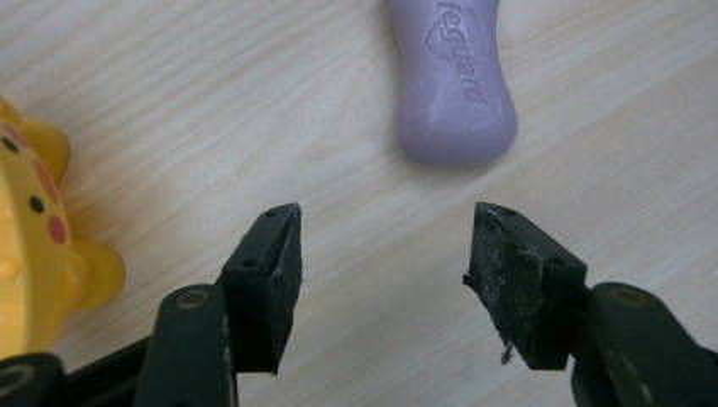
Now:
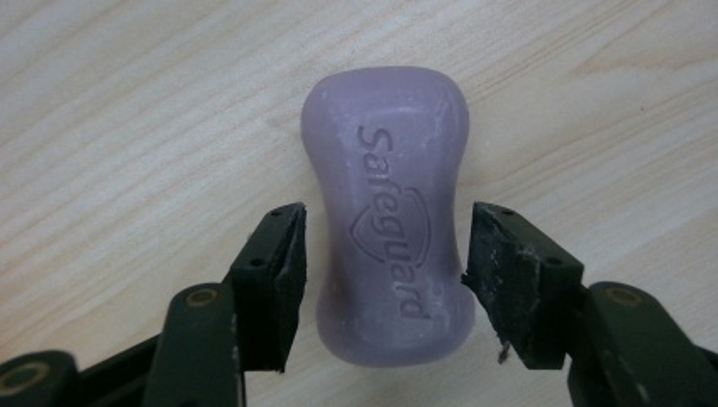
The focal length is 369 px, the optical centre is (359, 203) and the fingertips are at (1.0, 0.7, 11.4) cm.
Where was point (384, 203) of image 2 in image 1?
[450, 18]
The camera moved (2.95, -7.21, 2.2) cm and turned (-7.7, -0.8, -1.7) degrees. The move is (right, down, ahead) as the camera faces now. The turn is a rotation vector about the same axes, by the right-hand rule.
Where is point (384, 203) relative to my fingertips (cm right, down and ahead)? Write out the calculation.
Match in image 1: (450, 18)
Lens distortion: small
Without the rotation = (450, 18) rotated by (7.7, 0.8, 1.7) degrees = (470, -47)
Shift in y = -47 − 203 = -250 px
Pixels from centre = -47 − 203 = -250 px
Depth = (focal length × move down − pixels from centre × move ahead) ÷ shift = (369 × (-7.21) − (-250) × 2.2) ÷ (-250) = (-2660.49 − (-550)) ÷ (-250) = -2110.49 ÷ (-250) = 8.4 cm
Right of the camera = (x − centre x) × depth ÷ focal length = (384 − 359) × 8.4 ÷ 369 = 0.6 cm
Down from the camera = (y − centre y) × depth ÷ focal length = (203 − 203) × 8.4 ÷ 369 = 0.0 cm
Offset = (right, down, depth) − fingertips = (0.6, 0.0, 8.4) − (1.0, 0.7, 11.4) = (-0.4, -0.7, -3.0) cm
Between the fingers? maybe
